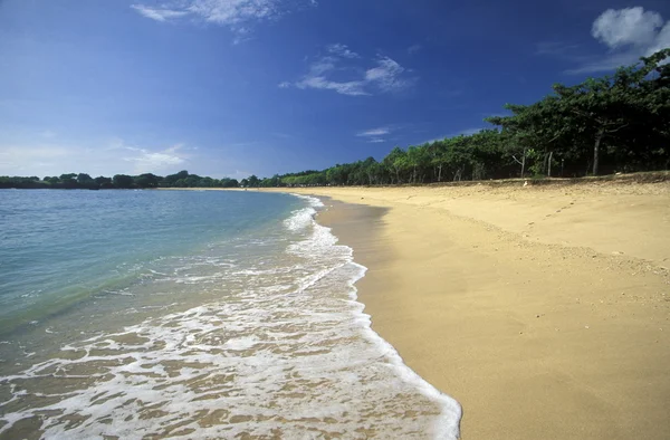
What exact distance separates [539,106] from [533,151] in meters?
6.33

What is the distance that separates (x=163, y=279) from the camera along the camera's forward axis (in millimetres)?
7488

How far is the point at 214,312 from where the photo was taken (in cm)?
531

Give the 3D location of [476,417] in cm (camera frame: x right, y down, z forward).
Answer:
(118, 165, 244)

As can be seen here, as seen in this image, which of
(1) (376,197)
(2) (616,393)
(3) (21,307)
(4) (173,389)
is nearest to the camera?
(2) (616,393)

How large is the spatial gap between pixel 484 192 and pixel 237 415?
1011 inches

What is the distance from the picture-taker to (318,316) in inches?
191

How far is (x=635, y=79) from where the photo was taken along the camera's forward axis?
87.6 feet

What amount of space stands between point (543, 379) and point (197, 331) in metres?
4.56

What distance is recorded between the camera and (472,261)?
677cm

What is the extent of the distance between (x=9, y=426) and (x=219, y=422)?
2.12 metres

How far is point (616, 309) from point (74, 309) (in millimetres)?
9040

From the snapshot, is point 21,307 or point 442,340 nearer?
point 442,340

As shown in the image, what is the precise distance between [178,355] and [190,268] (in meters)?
5.03

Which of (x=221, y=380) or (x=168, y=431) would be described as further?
(x=221, y=380)

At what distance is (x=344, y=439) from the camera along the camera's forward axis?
235 centimetres

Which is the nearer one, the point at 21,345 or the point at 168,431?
the point at 168,431

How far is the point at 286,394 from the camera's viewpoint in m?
2.97

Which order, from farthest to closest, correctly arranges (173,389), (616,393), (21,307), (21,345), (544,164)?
(544,164) > (21,307) > (21,345) > (173,389) > (616,393)

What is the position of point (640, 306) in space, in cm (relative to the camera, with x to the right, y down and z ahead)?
(399, 113, 380)

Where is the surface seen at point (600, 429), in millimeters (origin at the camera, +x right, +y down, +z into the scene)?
(1970, 1555, 2160)

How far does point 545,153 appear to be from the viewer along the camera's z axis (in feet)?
96.5

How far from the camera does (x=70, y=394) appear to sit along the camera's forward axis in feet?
10.6
